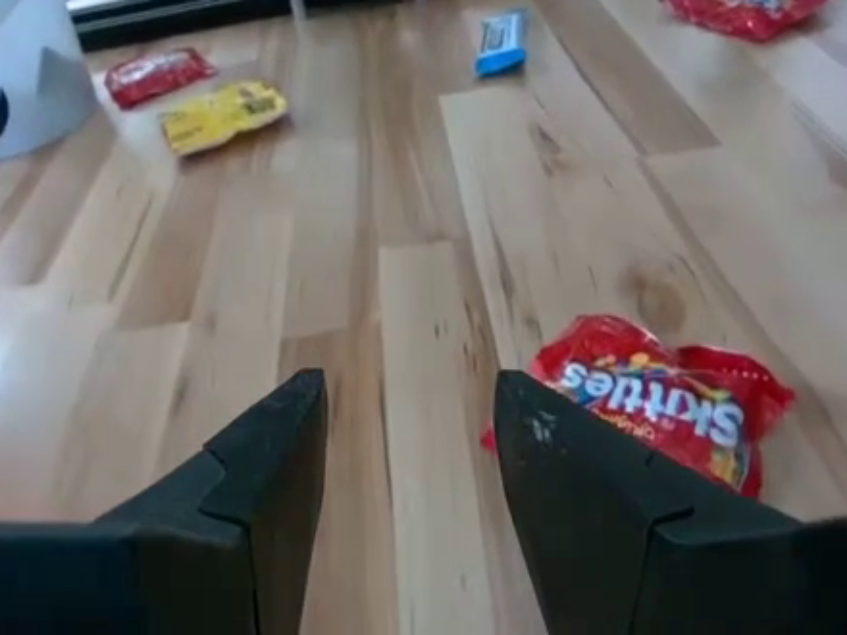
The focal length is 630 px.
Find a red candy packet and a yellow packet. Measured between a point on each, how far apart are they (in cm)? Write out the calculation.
Red candy packet: pixel (692, 397), depth ≈ 19.5 cm
Yellow packet: pixel (237, 108), depth ≈ 41.8 cm
Gap in the image plane ≈ 24.4 cm
Depth gap = 41.8 - 19.5 = 22.3 cm
Total distance = sqrt(gap in the image plane^2 + depth gap^2) = sqrt(24.4^2 + 22.3^2) = 33.1 cm
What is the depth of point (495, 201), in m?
0.310
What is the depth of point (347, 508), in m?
0.206
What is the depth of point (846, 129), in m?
0.301
